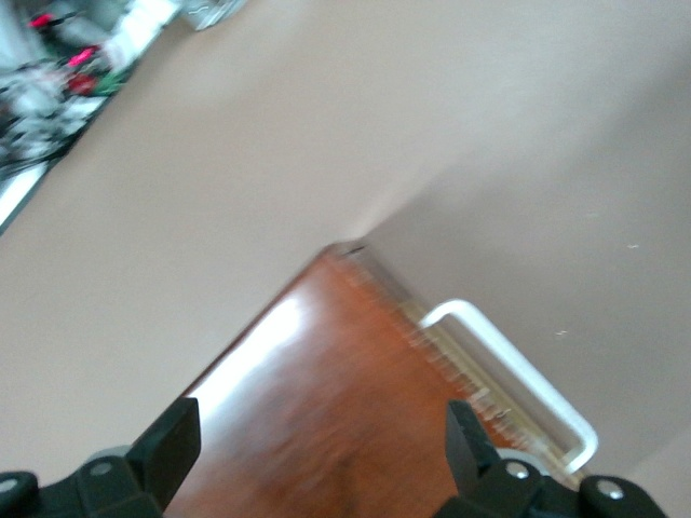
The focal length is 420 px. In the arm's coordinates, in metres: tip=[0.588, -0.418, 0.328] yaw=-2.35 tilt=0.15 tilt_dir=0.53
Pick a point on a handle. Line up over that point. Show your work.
Handle: at (551, 399)
Going straight down, the gripper lands at: (360, 346)
Gap right in the image ≈ 0.192 m
Gap up in the image ≈ -0.112 m
Image right, in the arm's axes = (cos(yaw), sin(yaw)) = (cos(-2.35), sin(-2.35)) = (-0.703, -0.711)
Image up, in the arm's axes = (-sin(yaw), cos(yaw)) = (0.711, -0.703)
Move = gap right × image right + gap up × image up = 0.192 × (-0.703, -0.711) + (-0.112) × (0.711, -0.703) = (-0.215, -0.058) m
Goal = tip + move = (0.588, -0.418) + (-0.215, -0.058) = (0.373, -0.476) m
Length of the move = √((-0.215)² + (-0.058)²) = 0.223 m
Lined up already (within 0.02 m)? 0.223 ≥ 0.02, so no
